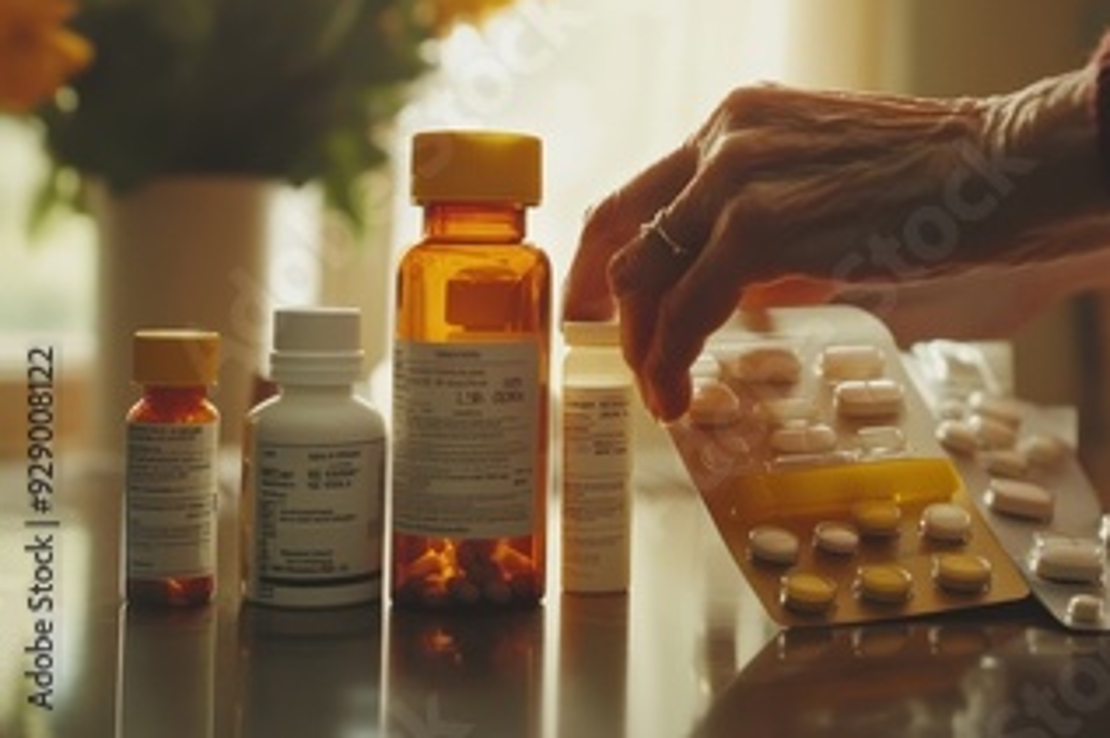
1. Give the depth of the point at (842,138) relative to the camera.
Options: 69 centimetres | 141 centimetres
69 centimetres
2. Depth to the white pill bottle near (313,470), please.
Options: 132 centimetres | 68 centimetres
68 centimetres
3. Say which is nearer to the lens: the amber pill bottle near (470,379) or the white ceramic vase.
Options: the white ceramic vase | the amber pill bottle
the amber pill bottle
